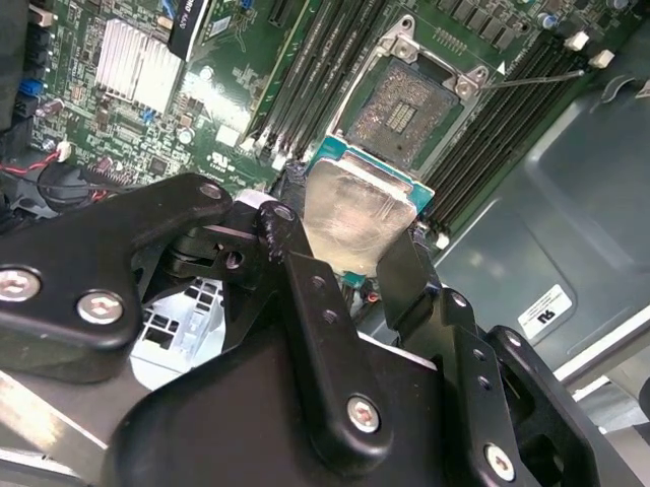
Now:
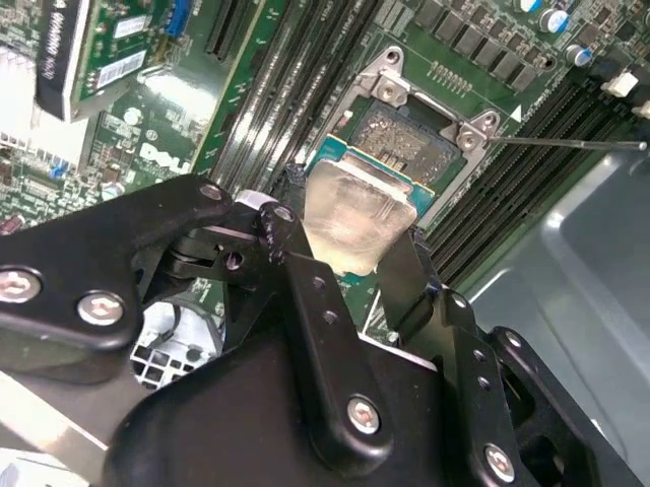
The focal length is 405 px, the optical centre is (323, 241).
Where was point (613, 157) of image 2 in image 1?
[578, 103]
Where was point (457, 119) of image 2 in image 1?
[456, 72]
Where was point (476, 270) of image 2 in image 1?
[473, 202]
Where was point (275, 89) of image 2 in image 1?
[317, 50]
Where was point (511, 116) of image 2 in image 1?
[497, 70]
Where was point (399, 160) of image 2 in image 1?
[411, 107]
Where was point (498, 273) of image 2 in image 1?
[490, 203]
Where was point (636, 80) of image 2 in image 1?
[587, 37]
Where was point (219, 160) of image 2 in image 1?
[272, 108]
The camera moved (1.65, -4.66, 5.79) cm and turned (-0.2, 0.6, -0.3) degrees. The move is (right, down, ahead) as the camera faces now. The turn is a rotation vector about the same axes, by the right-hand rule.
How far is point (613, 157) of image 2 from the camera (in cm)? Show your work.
Same point in image 1: (578, 103)
Lens distortion: small
With the camera's turn undone = (578, 103) rotated by (0.2, -0.6, 0.3) degrees = (573, 104)
Shift in y = 104 - 157 = -53 px
Pixels from centre = 104 - 241 = -137 px
Depth = (focal length · move down - pixels from centre · move ahead) / shift = (405 · (-4.66) - (-137) · 5.79) / (-53) = (-1887.3 - (-793.23)) / (-53) = -1094.07 / (-53) = 20.6 cm
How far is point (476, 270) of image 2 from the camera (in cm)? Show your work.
Same point in image 1: (473, 202)
Lens distortion: small
With the camera's turn undone = (473, 202) rotated by (0.2, -0.6, 0.3) degrees = (468, 201)
Shift in y = 201 - 270 = -69 px
Pixels from centre = 201 - 241 = -40 px
Depth = (focal length · move down - pixels from centre · move ahead) / shift = (405 · (-4.66) - (-40) · 5.79) / (-69) = (-1887.3 - (-231.6)) / (-69) = -1655.7 / (-69) = 24.0 cm
